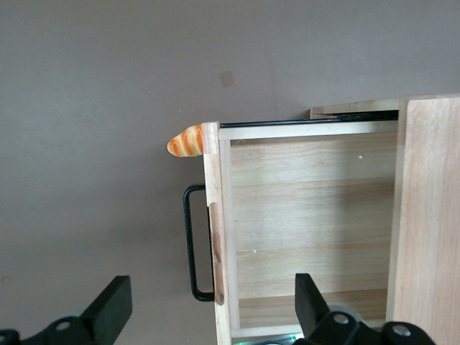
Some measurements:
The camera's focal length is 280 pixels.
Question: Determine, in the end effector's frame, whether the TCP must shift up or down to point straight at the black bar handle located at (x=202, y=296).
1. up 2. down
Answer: 2

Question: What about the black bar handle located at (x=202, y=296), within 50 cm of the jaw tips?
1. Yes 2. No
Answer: 1

